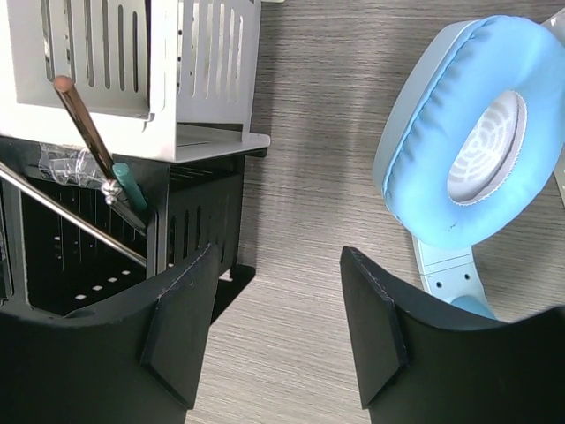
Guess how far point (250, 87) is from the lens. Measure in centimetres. 24.5 cm
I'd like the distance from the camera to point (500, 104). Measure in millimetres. 173 mm
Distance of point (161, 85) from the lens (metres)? 0.137 m
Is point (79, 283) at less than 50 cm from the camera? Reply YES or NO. YES
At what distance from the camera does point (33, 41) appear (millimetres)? 156 mm
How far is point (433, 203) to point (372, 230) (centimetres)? 8.6 cm
